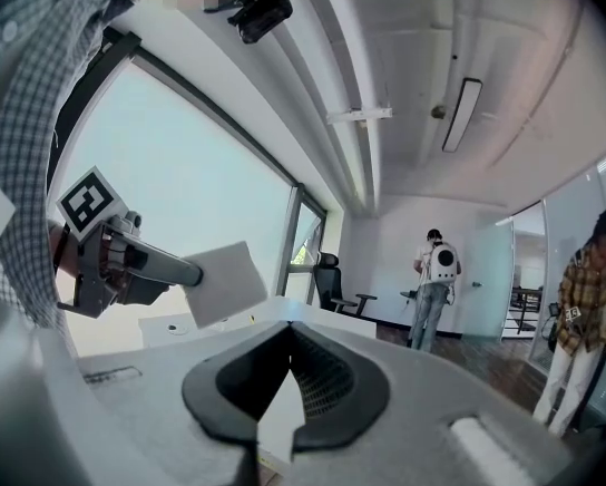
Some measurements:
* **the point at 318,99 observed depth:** 3 ft
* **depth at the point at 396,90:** 5 ft
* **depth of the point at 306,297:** 8 ft
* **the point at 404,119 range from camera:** 6 ft
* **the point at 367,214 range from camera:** 10 ft
